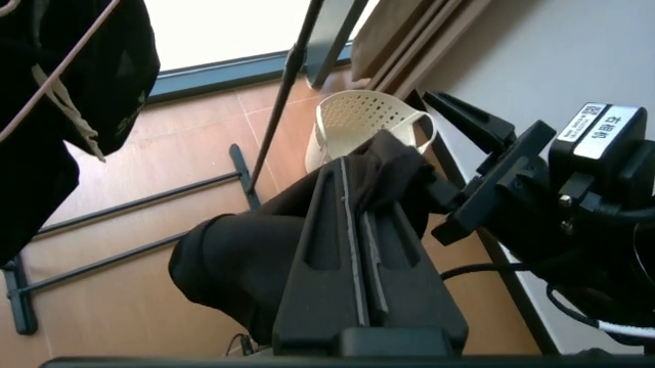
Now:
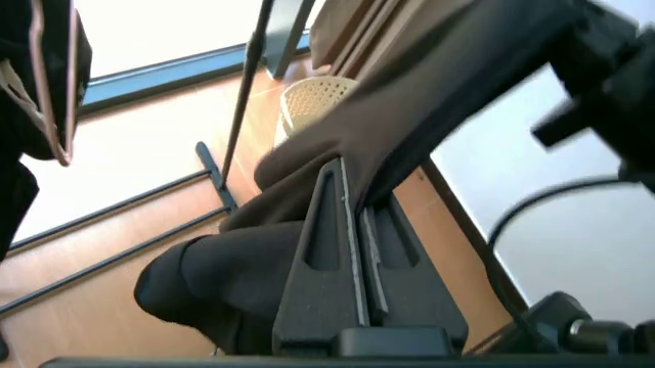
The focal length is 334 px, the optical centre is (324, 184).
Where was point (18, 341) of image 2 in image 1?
[47, 318]
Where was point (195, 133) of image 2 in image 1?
[231, 135]
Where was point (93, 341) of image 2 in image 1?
[114, 327]
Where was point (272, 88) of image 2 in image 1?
[310, 97]
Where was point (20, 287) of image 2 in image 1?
[56, 267]
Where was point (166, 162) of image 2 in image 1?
[200, 160]
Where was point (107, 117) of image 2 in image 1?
[151, 113]
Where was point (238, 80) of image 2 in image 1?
[278, 87]
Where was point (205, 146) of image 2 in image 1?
[238, 149]
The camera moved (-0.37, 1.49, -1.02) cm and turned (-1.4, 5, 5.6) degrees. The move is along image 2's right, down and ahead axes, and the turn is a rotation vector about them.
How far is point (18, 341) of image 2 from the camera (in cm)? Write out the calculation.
Same point in image 1: (47, 318)
Lens distortion: small
Corrected for the turn = (47, 318) rotated by (1.4, -5, -5.6) degrees = (13, 348)
Shift in y = 348 - 341 = 7 px, too small to triangulate
Estimated depth ≈ 93.6 cm
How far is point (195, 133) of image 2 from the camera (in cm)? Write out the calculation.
Same point in image 1: (231, 135)
Lens distortion: small
Corrected for the turn = (231, 135) rotated by (1.4, -5, -5.6) degrees = (193, 136)
Shift in y = 136 - 133 = 3 px, too small to triangulate
Estimated depth ≈ 134.5 cm
